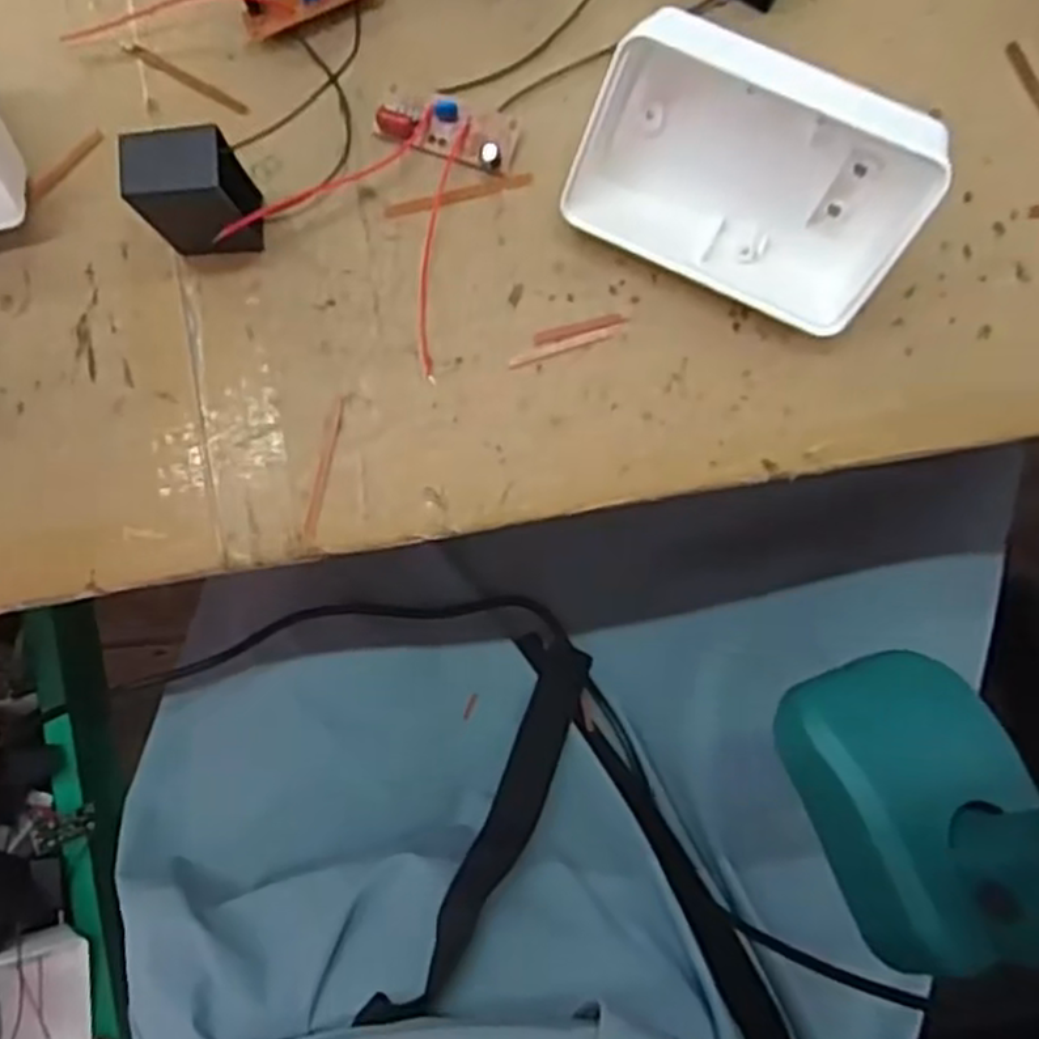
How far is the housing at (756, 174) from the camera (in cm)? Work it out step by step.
Edges: (593, 105), (914, 241)
True size ~ 9.8 cm
Apparent size = sqrt((914 - 593)**2 + (241 - 105)**2) = 349 px
Focal length ~ 930 px
Depth = focal length * true size / apparent size = 930 * 9.8 / 349 = 26.1 cm
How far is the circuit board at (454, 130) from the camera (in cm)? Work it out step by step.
Edges: (378, 106), (515, 152)
True size ~ 4.5 cm
Apparent size = sqrt((515 - 378)**2 + (152 - 106)**2) = 145 px
Depth = focal length * true size / apparent size = 930 * 4.5 / 145 = 28.9 cm
